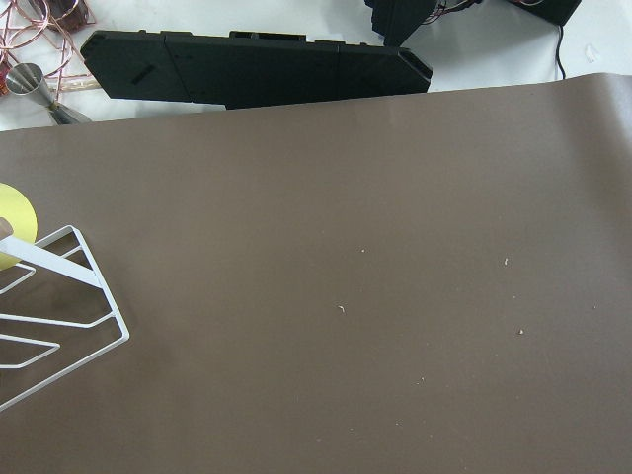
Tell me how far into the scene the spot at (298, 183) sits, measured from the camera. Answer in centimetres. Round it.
It's about 49 cm away.
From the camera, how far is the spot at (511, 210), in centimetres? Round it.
49 cm or so.
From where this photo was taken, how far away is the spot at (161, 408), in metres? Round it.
0.43 m.
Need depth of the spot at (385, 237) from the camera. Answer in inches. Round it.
The depth is 19 in.
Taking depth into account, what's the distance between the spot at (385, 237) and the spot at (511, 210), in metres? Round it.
Around 0.14 m.
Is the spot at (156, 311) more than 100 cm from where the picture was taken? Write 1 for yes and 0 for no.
0
